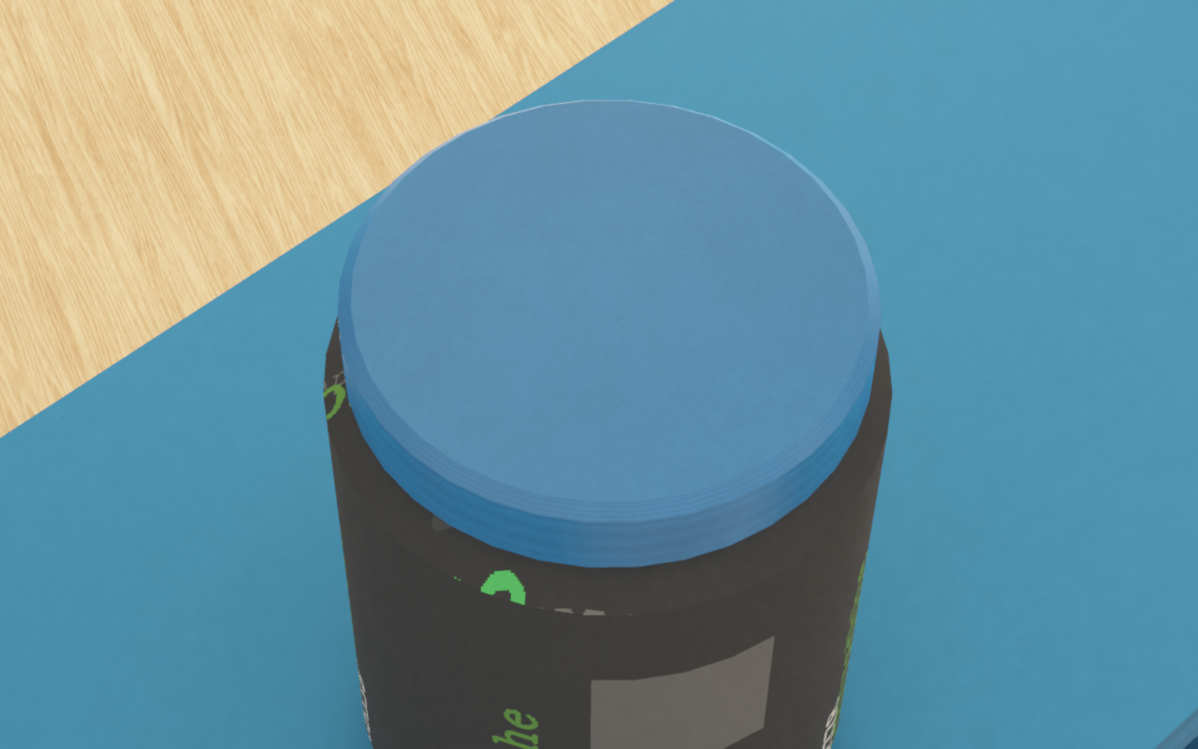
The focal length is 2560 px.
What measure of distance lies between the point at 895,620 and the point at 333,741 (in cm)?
10.4

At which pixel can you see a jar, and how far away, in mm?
[606, 437], 351 mm

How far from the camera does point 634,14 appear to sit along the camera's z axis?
2.896m

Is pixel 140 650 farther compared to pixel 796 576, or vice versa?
pixel 140 650

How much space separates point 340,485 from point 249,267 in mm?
2312

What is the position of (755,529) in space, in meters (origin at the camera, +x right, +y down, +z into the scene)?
(0.022, 0.022, 0.357)

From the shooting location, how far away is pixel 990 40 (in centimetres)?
55.6

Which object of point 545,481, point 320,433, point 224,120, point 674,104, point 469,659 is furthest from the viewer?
point 224,120

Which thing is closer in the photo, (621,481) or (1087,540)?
(621,481)

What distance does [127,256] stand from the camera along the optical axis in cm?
267.4

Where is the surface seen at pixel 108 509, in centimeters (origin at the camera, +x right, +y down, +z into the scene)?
(-9.2, 2.5, 47.9)

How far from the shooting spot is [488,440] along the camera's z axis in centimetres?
35.1

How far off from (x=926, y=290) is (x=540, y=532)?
0.184m

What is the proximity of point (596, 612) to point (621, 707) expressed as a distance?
2.6 centimetres

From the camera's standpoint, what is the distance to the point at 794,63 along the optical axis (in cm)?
55.1

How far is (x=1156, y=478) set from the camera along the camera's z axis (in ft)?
1.595

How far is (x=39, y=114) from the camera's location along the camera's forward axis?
2794 millimetres

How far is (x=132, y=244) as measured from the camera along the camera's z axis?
8.803ft
